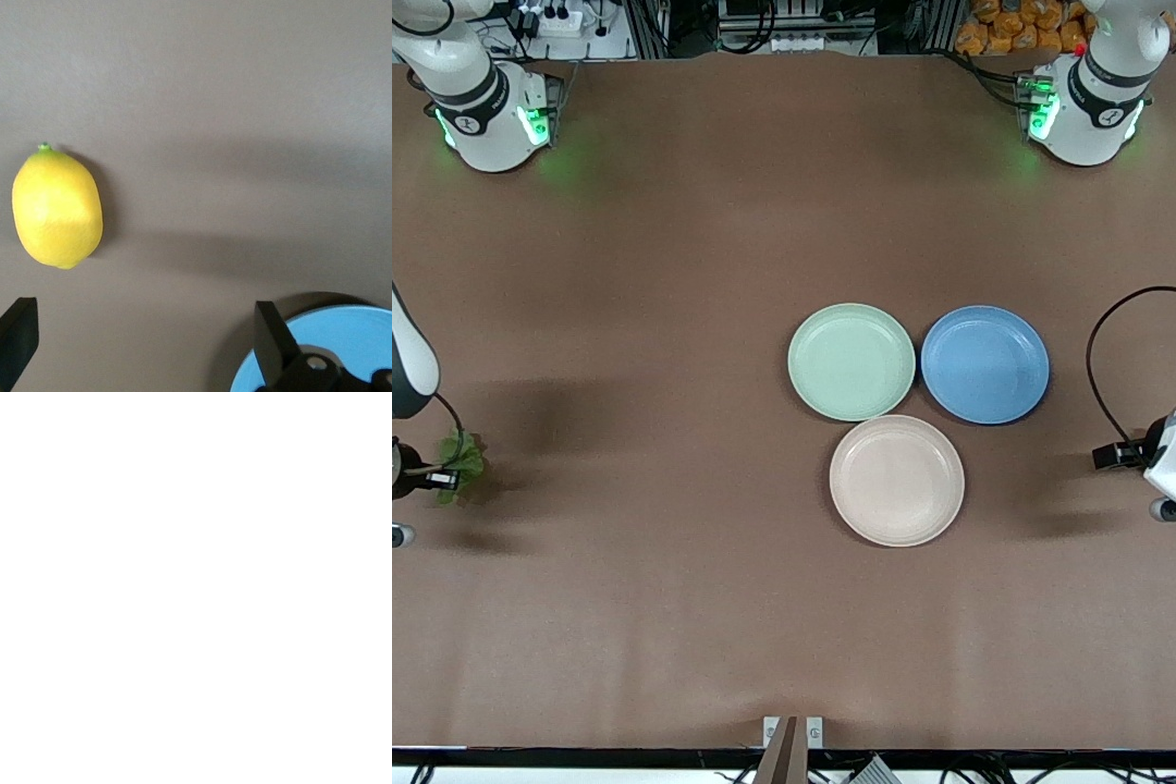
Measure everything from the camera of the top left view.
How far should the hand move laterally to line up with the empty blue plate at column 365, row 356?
Right: 177 millimeters.
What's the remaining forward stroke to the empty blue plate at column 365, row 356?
138 millimeters.
